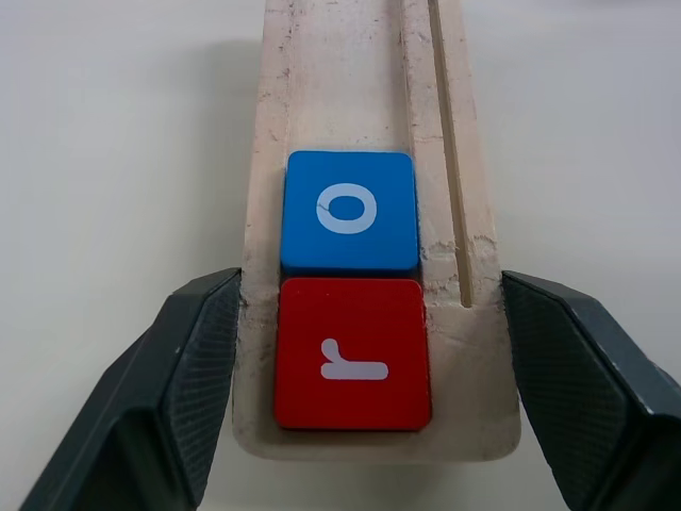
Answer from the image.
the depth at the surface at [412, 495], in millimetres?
94 millimetres, roughly.
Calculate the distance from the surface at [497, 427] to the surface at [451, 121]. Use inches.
Around 3.1 inches, point to point.
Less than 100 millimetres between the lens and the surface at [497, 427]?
yep
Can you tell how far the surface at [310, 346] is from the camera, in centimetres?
About 8.8 centimetres.
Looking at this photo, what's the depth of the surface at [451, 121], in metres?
It's about 0.114 metres away.
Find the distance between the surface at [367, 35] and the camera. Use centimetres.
I'd estimate 12.8 centimetres.
